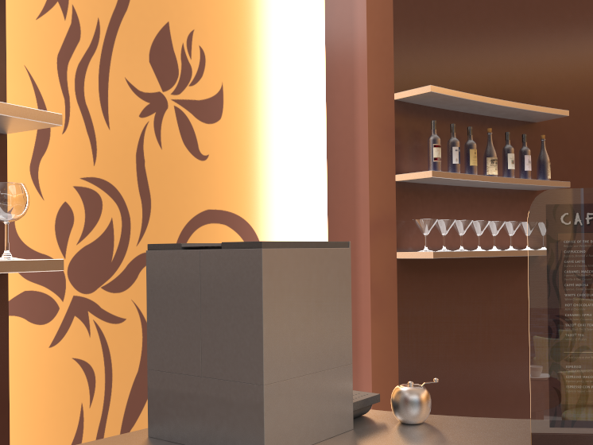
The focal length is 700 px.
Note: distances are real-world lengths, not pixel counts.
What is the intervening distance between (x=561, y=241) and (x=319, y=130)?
356cm

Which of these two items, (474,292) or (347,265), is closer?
(347,265)

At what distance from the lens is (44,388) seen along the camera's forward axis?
121 inches

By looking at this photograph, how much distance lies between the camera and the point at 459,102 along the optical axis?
3.97 metres

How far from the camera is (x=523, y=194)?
4.53m

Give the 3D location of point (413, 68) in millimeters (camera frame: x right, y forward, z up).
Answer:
(659, 3984, 863)

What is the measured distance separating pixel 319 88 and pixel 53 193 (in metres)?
2.03

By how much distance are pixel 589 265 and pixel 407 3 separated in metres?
3.17

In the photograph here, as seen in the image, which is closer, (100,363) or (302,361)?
(302,361)

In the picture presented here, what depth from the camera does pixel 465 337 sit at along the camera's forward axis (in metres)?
4.18

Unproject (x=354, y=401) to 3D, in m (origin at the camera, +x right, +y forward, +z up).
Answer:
(0.11, 1.31, -0.33)

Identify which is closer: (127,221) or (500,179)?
(127,221)

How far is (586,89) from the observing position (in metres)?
4.86

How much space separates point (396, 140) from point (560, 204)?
9.25 ft

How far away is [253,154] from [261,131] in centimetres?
16

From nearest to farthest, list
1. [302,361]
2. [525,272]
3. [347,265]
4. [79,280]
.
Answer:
[302,361] < [347,265] < [79,280] < [525,272]

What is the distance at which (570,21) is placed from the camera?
4.82m

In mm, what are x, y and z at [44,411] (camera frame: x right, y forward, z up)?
(-1104, 3077, -829)

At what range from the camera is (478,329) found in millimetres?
4250

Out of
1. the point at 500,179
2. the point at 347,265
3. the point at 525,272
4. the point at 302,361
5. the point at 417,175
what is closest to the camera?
the point at 302,361

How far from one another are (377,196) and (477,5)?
1414 millimetres

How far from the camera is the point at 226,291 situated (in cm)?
113

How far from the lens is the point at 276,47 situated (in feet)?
14.1
